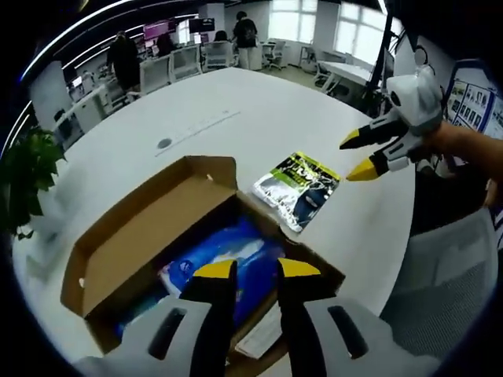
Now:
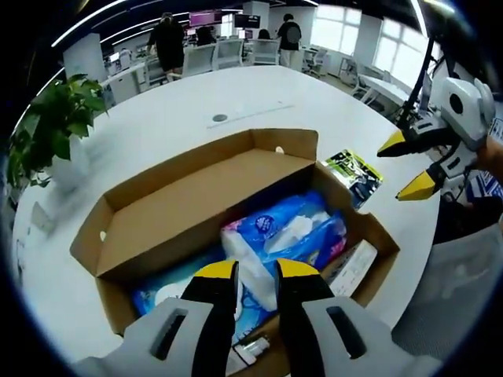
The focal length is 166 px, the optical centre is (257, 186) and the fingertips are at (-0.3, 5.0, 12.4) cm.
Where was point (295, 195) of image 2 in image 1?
[224, 229]
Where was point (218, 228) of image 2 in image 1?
[156, 271]
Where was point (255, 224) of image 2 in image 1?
[179, 269]
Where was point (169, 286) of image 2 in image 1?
[139, 317]
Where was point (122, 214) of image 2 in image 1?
[93, 258]
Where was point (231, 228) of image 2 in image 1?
[163, 272]
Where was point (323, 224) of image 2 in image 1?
[245, 261]
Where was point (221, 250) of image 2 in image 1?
[164, 289]
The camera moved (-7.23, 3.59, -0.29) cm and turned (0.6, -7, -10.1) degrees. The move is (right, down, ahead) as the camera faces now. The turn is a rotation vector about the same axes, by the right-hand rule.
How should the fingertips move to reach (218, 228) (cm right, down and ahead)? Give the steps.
In image 1: (156, 271)
Lens distortion: too large to triangulate
Depth ≈ 16.0 cm
Right of the camera ≈ -3.8 cm
Down from the camera ≈ 4.2 cm
From the fingertips = (right, down, depth) - fingertips = (-3.8, 4.2, 16.0) - (-0.3, 5.0, 12.4) = (-3.5, -0.8, 3.6) cm
Is that point where the fingertips would close? no
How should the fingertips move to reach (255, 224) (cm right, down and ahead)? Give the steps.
In image 1: (179, 269)
Lens distortion: too large to triangulate
Depth ≈ 15.0 cm
Right of the camera = (x - centre x) · depth / focal length = (255 - 257) · 15.0 / 166 = -0.2 cm
Down from the camera = (y - centre y) · depth / focal length = (224 - 186) · 15.0 / 166 = 3.4 cm
From the fingertips = (right, down, depth) - fingertips = (-0.2, 3.4, 15.0) - (-0.3, 5.0, 12.4) = (0.1, -1.6, 2.6) cm
Is that point where the fingertips would close? no
